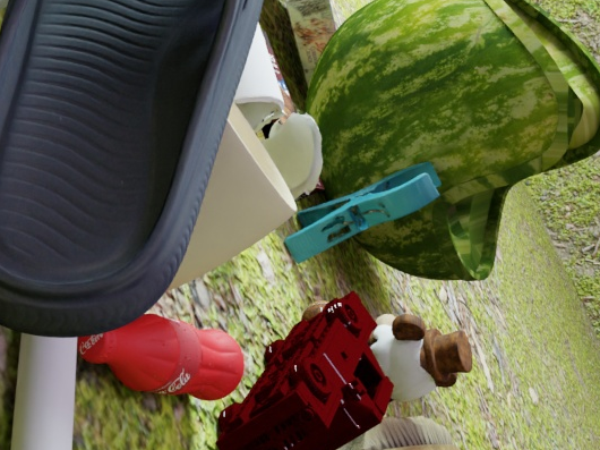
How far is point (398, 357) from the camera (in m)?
0.68
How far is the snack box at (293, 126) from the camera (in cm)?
82.3
